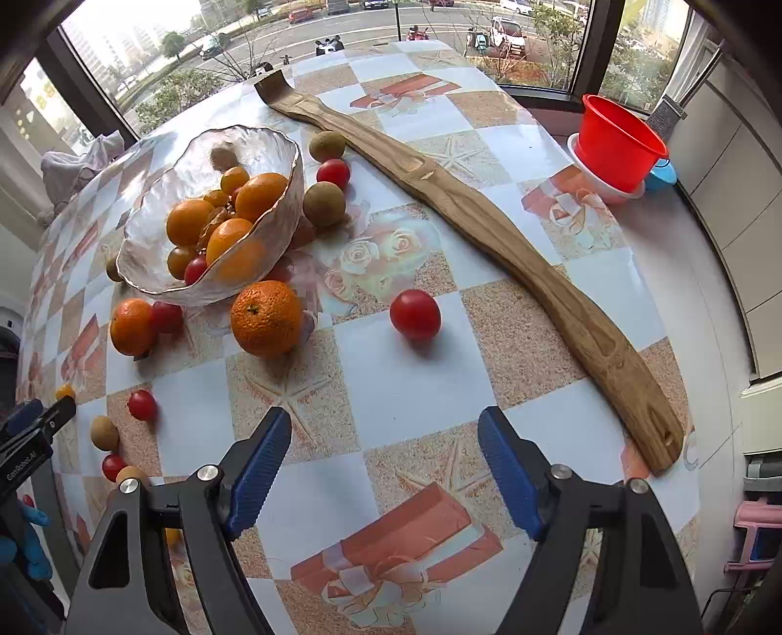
What distance separates the long curved wooden tray near 488,215 from the camera (cm)? Answer: 14.9 cm
Looking at this photo, what's the depth of the big orange near 266,318 (cm)? Answer: 12.5 cm
Teleop here, how wide is the cherry tomato near 414,314 so I can set the jaws (cm)? Answer: 2.4 cm
